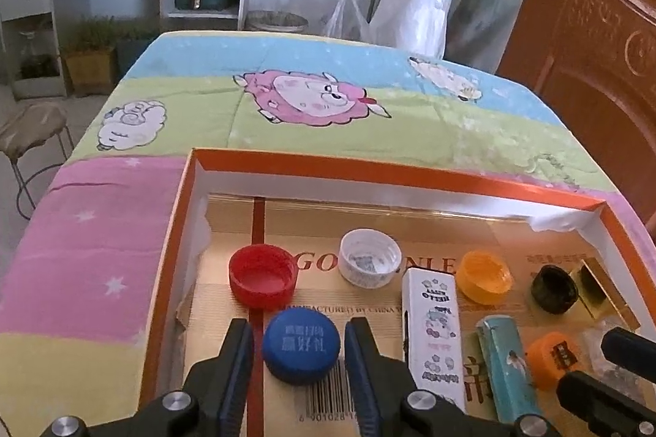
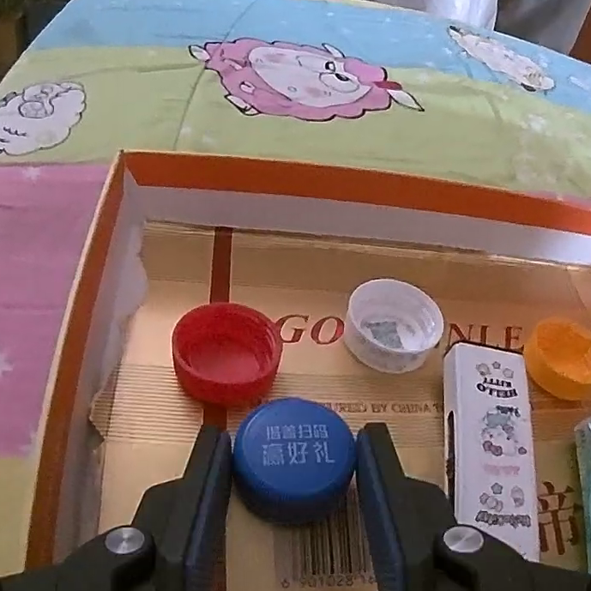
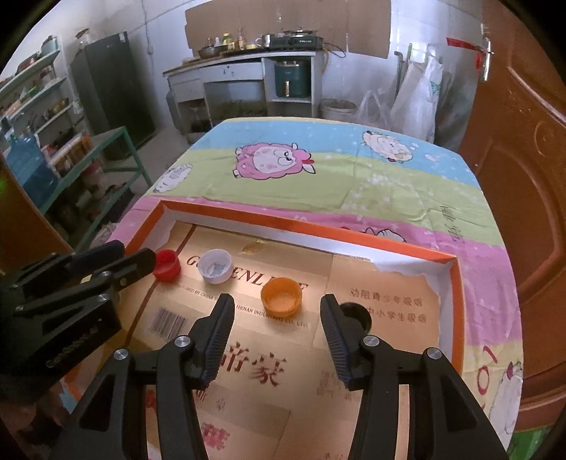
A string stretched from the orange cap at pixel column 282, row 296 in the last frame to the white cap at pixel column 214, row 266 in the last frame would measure 6.5 centimetres.
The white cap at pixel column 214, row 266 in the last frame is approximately 3.1 centimetres in width.
